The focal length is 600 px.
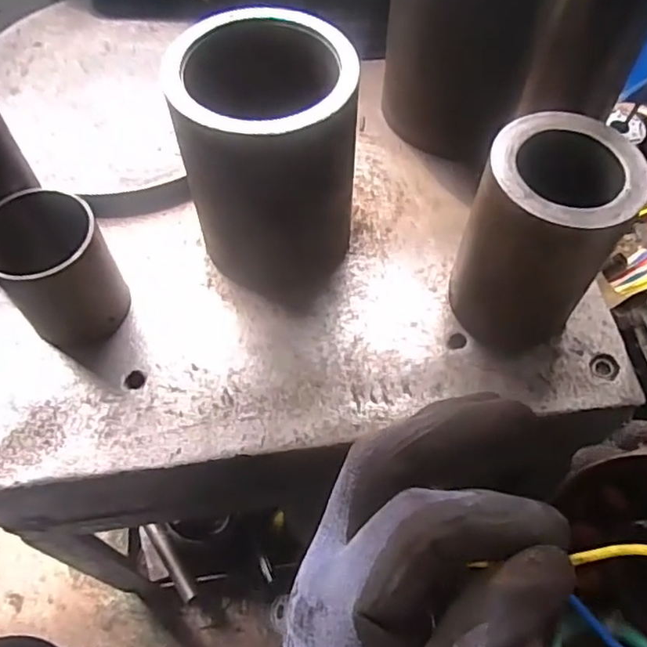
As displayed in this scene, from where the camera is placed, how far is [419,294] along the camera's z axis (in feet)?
1.471

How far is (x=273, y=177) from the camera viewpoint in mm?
339

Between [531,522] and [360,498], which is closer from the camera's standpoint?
[531,522]

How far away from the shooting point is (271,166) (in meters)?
0.334

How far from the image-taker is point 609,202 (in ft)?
1.050

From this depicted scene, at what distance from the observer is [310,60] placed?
39.5 centimetres

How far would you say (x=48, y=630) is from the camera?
0.730 metres

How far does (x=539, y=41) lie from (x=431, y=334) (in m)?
0.203

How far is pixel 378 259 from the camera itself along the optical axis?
0.465m

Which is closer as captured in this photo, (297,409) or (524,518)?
(524,518)

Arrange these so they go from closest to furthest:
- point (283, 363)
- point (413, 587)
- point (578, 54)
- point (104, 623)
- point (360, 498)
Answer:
point (413, 587) → point (360, 498) → point (578, 54) → point (283, 363) → point (104, 623)

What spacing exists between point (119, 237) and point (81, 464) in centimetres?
17.7

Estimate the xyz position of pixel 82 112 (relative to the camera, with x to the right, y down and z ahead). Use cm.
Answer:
(-20.3, -17.8, 51.8)

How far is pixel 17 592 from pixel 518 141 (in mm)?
765

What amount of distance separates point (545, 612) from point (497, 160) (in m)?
0.239

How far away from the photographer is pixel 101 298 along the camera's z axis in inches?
16.20

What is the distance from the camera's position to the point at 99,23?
1.888ft

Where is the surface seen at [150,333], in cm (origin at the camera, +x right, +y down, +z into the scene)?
(-12.2, 0.7, 43.4)

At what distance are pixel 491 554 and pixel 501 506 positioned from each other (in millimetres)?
15

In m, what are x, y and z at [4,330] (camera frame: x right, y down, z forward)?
(-0.224, 0.005, 0.435)

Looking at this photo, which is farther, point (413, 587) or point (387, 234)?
point (387, 234)

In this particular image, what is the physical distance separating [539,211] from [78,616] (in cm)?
71.6

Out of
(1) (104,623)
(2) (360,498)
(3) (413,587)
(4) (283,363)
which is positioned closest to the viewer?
(3) (413,587)
